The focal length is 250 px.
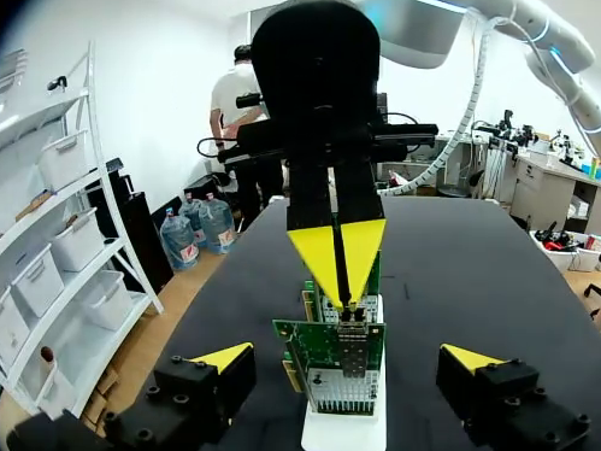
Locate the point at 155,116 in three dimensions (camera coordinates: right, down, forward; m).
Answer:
(-1.395, -1.044, 1.954)

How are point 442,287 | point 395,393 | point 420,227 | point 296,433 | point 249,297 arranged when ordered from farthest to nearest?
point 420,227 → point 249,297 → point 442,287 → point 395,393 → point 296,433

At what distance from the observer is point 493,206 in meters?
0.575

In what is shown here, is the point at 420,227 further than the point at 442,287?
Yes

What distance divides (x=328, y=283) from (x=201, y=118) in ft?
9.859

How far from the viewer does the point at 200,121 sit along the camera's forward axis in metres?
2.563

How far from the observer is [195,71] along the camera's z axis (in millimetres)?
2325

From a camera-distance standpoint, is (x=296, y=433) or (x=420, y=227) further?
(x=420, y=227)

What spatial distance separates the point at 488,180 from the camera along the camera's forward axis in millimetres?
2115

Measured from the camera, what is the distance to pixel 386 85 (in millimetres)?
2485

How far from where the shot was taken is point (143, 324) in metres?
1.368

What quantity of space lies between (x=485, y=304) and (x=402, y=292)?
133mm

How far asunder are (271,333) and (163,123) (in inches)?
97.10

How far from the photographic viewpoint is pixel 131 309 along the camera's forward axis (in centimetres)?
125.6

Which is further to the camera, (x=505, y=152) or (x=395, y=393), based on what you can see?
(x=505, y=152)

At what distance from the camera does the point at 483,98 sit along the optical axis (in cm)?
212.0

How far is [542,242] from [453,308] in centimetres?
175.7

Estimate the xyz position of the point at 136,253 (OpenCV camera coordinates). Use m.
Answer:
(-1.170, 0.155, 1.515)

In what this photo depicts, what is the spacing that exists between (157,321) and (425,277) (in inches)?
64.32

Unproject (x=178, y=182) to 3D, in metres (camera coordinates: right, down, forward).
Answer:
(-1.246, -0.454, 2.350)

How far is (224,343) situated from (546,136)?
3323 millimetres

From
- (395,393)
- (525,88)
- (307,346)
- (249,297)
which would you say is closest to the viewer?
(307,346)

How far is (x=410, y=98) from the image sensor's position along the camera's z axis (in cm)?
246.4
